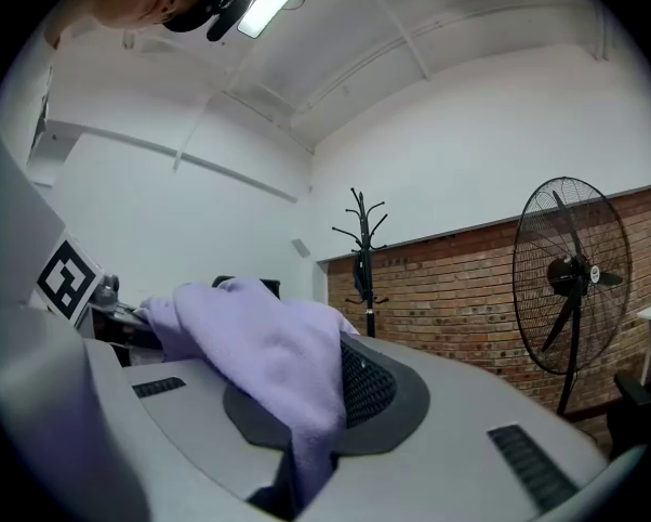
Is pixel (247, 143) less than 210 cm from the camera? Return a boolean.
Answer:
true
Camera-to-pixel (439, 149) range? No need to be exact.
Answer:
Approximately 88 cm.
what depth is pixel (410, 263) at
No need to be exact.
Answer:
115 cm or so.
